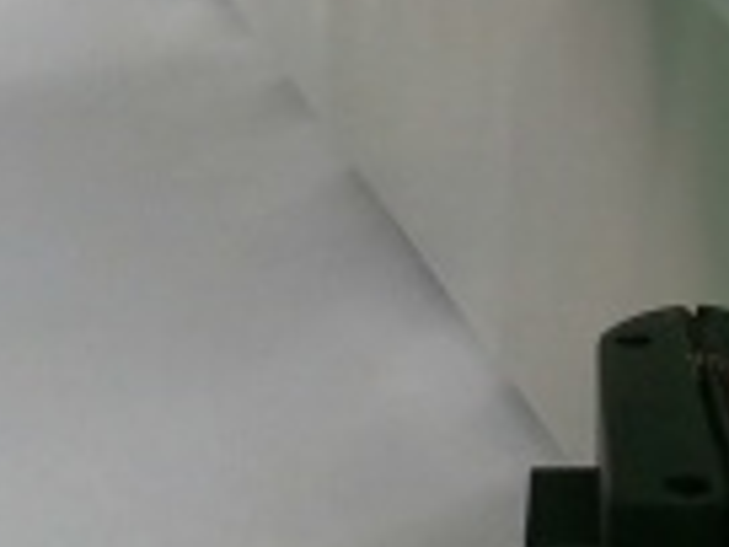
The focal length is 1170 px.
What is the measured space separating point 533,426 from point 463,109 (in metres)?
0.05

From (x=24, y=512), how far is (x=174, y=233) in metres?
0.05

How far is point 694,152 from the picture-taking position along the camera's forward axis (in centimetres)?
9.8

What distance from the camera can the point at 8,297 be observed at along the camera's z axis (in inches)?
7.21

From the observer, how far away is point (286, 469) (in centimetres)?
16.4

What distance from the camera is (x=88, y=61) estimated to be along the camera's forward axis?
216 mm

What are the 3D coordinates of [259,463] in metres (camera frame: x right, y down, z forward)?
(-0.014, 0.026, 0.164)

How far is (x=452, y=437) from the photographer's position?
0.17m

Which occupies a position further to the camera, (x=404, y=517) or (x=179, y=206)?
(x=179, y=206)

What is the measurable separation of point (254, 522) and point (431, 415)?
0.095 feet

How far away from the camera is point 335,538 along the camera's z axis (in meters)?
0.16

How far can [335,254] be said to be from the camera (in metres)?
0.19

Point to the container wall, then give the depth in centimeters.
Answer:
(517, 104), 12.8 centimeters

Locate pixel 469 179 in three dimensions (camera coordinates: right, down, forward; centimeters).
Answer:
(1.4, -1.2, 14.9)

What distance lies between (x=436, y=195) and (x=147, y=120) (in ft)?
0.22

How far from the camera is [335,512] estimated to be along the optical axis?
159 millimetres

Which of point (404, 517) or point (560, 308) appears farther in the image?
point (404, 517)
